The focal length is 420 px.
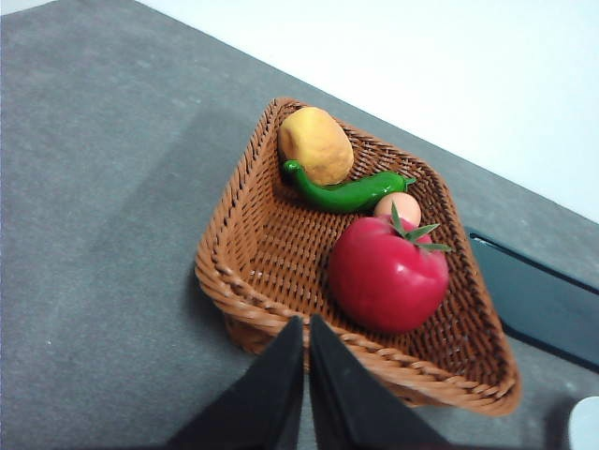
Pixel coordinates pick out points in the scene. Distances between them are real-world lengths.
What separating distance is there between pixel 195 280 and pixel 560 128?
726 millimetres

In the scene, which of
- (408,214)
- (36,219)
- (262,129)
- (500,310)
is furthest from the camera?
(500,310)

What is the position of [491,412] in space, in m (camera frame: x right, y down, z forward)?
(0.095, 0.096, 0.220)

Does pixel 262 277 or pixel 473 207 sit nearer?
pixel 262 277

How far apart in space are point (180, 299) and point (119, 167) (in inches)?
5.16

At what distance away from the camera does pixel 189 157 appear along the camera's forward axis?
1.252 ft

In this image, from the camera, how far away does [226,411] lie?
0.250ft

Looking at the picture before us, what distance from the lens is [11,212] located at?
0.254 m

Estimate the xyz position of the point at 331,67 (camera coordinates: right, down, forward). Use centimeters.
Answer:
(4.1, -25.8, 69.4)

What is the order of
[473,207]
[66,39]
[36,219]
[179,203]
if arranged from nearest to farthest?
1. [36,219]
2. [179,203]
3. [66,39]
4. [473,207]

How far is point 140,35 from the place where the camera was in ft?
1.796

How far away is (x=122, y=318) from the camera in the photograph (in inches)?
9.21

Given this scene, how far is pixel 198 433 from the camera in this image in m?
0.070

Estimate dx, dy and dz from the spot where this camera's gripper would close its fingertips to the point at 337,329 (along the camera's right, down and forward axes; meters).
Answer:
(0.014, 0.022, 0.088)

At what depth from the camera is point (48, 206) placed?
269mm

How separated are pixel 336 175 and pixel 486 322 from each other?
6.97 inches

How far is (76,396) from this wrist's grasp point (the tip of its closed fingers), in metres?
0.136

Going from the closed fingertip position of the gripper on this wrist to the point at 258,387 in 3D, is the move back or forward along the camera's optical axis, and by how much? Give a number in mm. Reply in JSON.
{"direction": "back", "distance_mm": 40}

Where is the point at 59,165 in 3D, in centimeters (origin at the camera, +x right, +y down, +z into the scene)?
(-17.4, -4.2, 30.2)

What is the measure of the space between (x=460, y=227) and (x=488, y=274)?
0.395 ft

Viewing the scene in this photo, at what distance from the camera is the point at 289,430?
95mm

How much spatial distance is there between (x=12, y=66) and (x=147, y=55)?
0.545 feet

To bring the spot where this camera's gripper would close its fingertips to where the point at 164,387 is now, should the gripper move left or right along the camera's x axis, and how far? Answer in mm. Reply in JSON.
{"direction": "left", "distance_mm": 73}

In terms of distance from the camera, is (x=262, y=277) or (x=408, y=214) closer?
(x=262, y=277)

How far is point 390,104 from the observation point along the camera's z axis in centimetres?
73.0

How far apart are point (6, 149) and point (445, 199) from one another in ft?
1.176

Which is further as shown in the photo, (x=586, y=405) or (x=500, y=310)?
(x=500, y=310)
